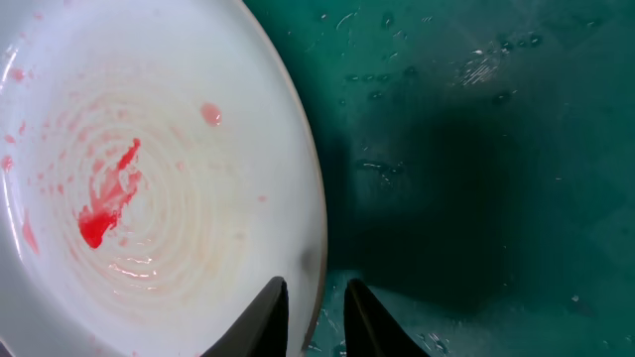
Input: Quick one: depth of pixel (x=200, y=267)?
Output: 12.2 cm.
Input: From where this photo was taken, how far away is the white plate @ (x=149, y=178)?
Output: 12.4 cm.
Input: How far is pixel (x=297, y=302) from me, looking through this camera?
Output: 11.1 cm.
